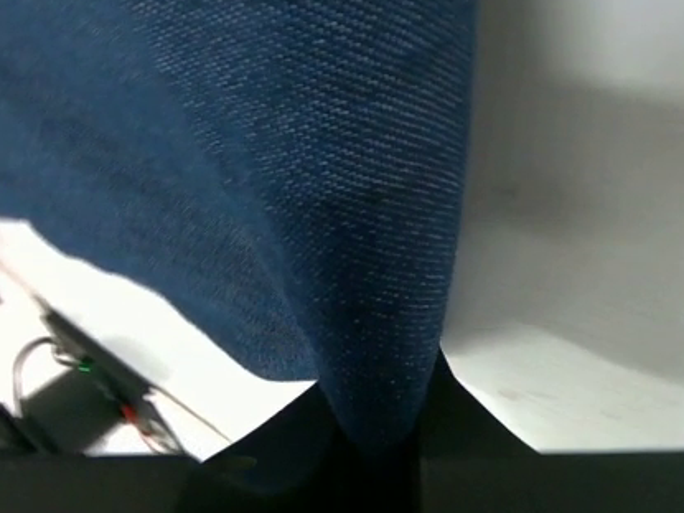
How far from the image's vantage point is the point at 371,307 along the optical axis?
0.092m

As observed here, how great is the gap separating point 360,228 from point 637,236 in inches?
1.81

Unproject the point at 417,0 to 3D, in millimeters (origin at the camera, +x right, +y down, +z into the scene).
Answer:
(10, -33, 82)

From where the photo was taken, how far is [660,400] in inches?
4.55

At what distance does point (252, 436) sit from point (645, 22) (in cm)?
7.4

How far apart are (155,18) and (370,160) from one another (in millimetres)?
44

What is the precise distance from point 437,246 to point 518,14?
3.6 centimetres

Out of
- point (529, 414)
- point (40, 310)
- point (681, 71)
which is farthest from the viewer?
point (40, 310)

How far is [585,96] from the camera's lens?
91 millimetres

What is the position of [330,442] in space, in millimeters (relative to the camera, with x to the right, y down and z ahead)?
(-1, 23, 81)

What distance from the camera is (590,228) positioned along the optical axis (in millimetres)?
104

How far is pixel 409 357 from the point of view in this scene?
9.4 cm

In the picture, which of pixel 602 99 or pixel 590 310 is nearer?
pixel 602 99

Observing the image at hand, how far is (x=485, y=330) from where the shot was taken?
14.1 cm

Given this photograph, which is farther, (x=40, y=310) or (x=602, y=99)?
(x=40, y=310)

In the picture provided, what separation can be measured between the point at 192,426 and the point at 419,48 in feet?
1.350

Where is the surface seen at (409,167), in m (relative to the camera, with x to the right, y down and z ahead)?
(0.009, -0.012, 0.087)

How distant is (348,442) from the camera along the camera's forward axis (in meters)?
0.080

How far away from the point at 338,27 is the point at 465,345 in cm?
8.8

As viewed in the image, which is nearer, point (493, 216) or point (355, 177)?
point (355, 177)

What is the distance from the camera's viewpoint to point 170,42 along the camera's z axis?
0.105m

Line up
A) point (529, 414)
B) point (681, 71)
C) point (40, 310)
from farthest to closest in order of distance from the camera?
point (40, 310)
point (529, 414)
point (681, 71)

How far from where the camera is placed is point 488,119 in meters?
0.106
